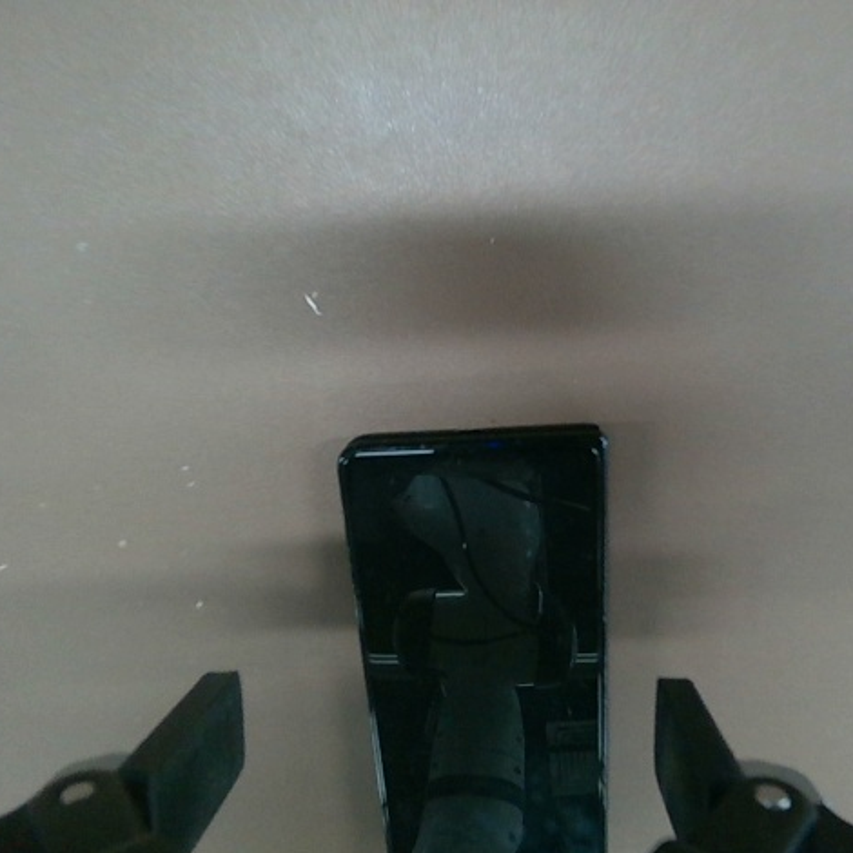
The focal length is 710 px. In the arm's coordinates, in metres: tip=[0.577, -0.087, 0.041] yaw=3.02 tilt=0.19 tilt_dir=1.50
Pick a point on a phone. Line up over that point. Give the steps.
Phone: at (474, 527)
Going straight down, the gripper lands at: (460, 613)
Gap right in the image ≈ 0.004 m
Gap up in the image ≈ 0.026 m
Image right, in the arm's axes = (cos(yaw), sin(yaw)) = (cos(3.02), sin(3.02)) = (-0.993, 0.121)
Image up, in the arm's axes = (-sin(yaw), cos(yaw)) = (-0.121, -0.993)
Move = gap right * image right + gap up * image up = 0.004 * (-0.993, 0.121) + 0.026 * (-0.121, -0.993) = (-0.007, -0.025) m
New position = tip + move = (0.577, -0.087) + (-0.007, -0.025) = (0.570, -0.112) m
Distance to move = sqrt((-0.007)^2 + (-0.025)^2) = 0.026 m
Already lined up (within 0.02 m)? 0.026 >= 0.02, so no
